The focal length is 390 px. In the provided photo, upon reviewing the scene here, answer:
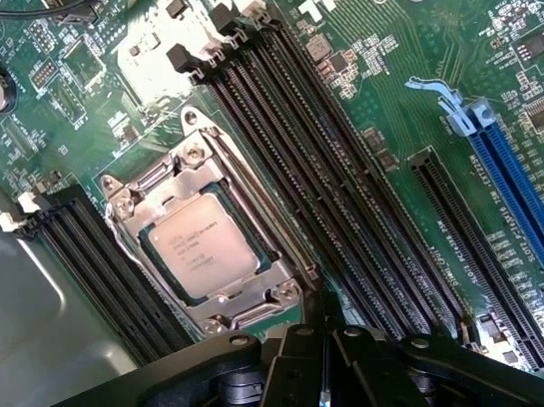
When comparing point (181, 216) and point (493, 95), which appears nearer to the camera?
point (493, 95)

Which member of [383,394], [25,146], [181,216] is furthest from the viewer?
[25,146]

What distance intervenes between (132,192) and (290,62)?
0.091m

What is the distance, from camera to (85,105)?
0.578 ft

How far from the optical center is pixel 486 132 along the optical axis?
4.61 inches

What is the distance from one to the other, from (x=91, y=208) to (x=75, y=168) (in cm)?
2.1

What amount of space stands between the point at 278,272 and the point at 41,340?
0.126m

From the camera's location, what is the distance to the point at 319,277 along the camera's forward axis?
16.4 centimetres

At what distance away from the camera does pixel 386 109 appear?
135 mm

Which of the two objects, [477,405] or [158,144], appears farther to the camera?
[158,144]

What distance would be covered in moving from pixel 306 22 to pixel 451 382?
0.386 ft

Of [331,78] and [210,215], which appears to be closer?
[331,78]

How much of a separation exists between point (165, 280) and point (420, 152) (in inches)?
5.02

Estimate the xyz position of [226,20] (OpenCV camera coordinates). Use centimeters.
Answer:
(-1.4, -5.8, 12.3)

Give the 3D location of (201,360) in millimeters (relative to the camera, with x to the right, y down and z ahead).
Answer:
(-17, 38, 96)

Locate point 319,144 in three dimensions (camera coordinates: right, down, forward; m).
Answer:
(0.017, -0.022, 0.142)

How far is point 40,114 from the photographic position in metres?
0.187

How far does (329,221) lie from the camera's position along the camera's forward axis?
15.1cm

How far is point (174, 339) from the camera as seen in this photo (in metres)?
0.204

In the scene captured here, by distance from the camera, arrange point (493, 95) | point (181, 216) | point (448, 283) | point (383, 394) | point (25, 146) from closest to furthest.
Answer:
point (383, 394)
point (493, 95)
point (448, 283)
point (181, 216)
point (25, 146)

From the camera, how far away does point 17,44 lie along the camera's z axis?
177mm

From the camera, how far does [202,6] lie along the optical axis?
0.144 m
